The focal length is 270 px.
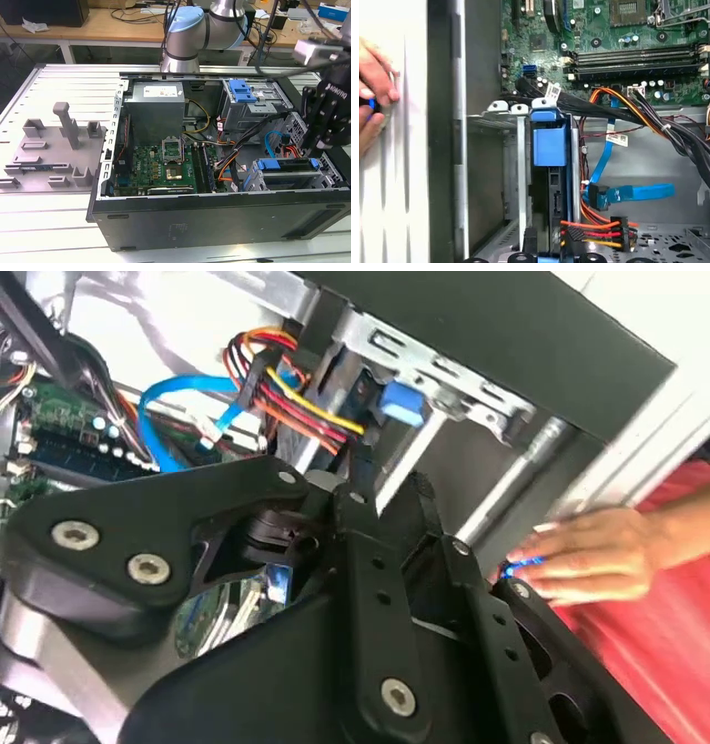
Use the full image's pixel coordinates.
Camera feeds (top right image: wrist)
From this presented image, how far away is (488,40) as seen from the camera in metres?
0.29

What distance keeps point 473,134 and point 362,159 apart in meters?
0.26

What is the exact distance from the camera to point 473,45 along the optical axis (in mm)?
249

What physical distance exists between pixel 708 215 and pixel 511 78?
28.7cm

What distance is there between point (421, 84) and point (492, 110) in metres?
0.24

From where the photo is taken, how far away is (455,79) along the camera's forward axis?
0.613 feet

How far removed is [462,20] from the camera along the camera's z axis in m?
0.19

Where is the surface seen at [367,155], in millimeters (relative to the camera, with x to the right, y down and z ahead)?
(-254, 37, 399)

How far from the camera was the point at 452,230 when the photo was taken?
179 mm

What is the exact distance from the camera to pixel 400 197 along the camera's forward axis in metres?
0.39

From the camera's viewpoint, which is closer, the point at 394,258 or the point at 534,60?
the point at 534,60

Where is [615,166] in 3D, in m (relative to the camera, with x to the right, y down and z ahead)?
(0.101, 0.043, 0.327)

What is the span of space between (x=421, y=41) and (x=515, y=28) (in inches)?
5.98

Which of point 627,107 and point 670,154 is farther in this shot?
point 670,154

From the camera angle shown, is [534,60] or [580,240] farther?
[534,60]

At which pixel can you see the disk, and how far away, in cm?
(550, 155), 18.4 cm

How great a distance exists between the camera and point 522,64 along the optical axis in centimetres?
33.7

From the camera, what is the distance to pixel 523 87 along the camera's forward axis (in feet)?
0.93
